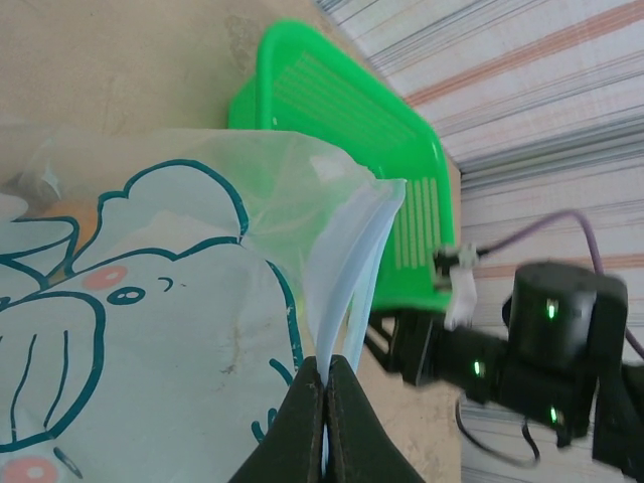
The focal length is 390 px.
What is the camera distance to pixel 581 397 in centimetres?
27.1

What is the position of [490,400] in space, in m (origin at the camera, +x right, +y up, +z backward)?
(0.140, -0.132, -0.316)

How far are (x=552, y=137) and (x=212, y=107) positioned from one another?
0.758 metres

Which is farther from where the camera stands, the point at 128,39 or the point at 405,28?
the point at 405,28

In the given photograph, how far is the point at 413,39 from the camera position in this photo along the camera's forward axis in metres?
0.648

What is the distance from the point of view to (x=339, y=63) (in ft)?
1.372

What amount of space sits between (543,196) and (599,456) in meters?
0.715

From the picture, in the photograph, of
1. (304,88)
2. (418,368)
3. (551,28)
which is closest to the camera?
(418,368)

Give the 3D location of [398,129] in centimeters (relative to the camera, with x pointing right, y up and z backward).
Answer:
(11.7, 15.9, -56.8)

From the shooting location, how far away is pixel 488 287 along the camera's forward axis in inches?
34.28

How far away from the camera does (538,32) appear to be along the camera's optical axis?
610mm

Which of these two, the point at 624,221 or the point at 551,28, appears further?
the point at 624,221

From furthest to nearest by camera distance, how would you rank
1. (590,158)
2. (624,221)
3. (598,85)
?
(590,158)
(624,221)
(598,85)

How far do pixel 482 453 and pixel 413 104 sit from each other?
71.1 centimetres

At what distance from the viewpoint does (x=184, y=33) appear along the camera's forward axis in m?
0.381

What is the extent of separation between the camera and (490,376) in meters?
0.311

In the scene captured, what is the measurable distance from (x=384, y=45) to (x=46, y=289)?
0.623m

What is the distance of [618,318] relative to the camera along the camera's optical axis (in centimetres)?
25.5

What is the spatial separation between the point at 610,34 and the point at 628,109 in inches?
8.07

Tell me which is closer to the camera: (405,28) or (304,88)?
(304,88)

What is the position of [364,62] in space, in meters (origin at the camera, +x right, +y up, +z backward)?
(0.080, 0.300, -0.667)

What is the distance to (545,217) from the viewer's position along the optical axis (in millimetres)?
838
